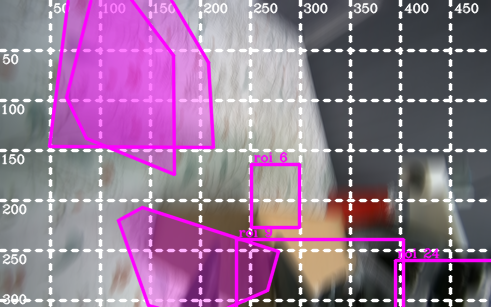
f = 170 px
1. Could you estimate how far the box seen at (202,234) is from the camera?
About 13.0 cm
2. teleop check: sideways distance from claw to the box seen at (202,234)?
Left by 3.2 cm
